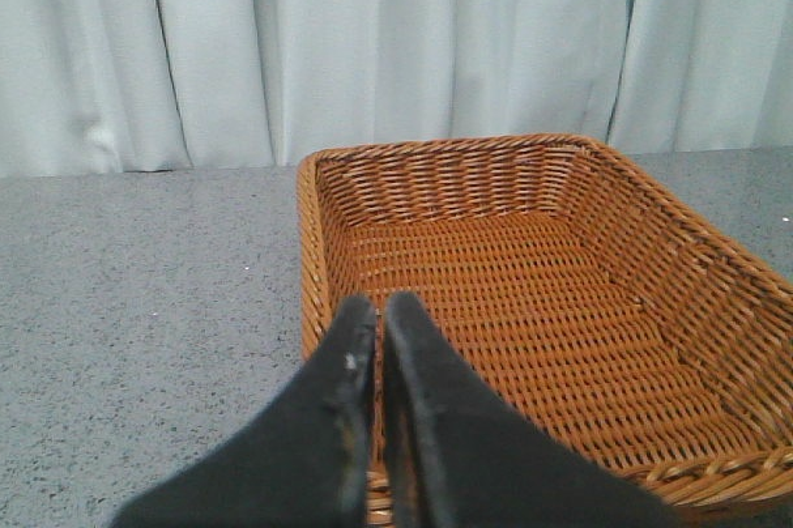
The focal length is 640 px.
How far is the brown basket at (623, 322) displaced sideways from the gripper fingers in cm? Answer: right 15.1
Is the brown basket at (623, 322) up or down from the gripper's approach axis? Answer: down
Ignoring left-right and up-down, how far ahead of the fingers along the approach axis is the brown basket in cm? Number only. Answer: 23.3
